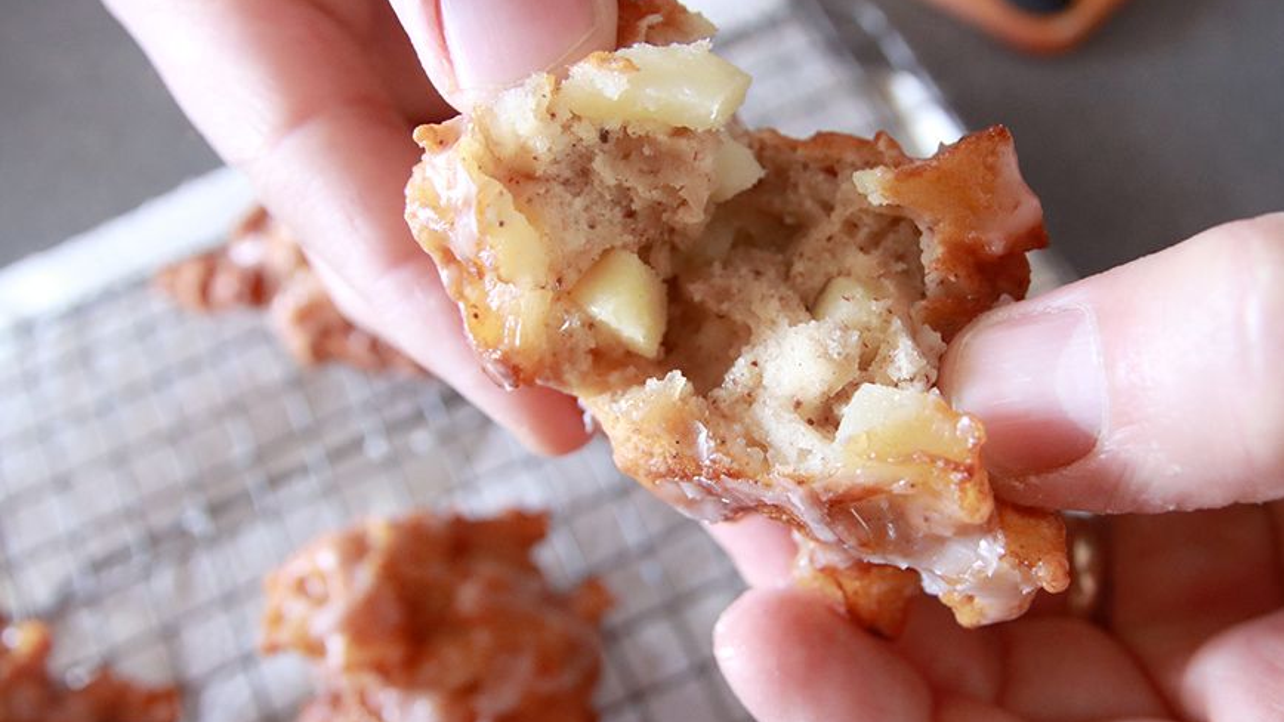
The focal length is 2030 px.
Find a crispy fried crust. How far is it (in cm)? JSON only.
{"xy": [749, 312], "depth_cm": 17.9}
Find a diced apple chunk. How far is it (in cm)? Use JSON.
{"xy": [654, 88], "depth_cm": 17.1}
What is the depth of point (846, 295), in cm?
17.8
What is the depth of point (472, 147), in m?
0.17
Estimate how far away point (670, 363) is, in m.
0.18
